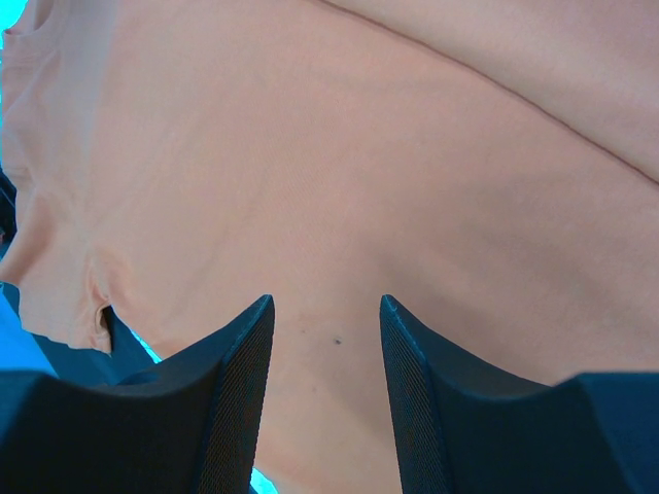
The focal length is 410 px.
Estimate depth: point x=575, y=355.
The camera is 16.5 cm from point x=575, y=355.
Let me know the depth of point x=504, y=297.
I'd estimate 17.8 cm.
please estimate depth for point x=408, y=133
I'd estimate 19.4 cm.
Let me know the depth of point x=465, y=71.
It's roughly 17.8 cm from the lens.
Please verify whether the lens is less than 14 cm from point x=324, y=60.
No.
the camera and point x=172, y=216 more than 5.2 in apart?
Yes.
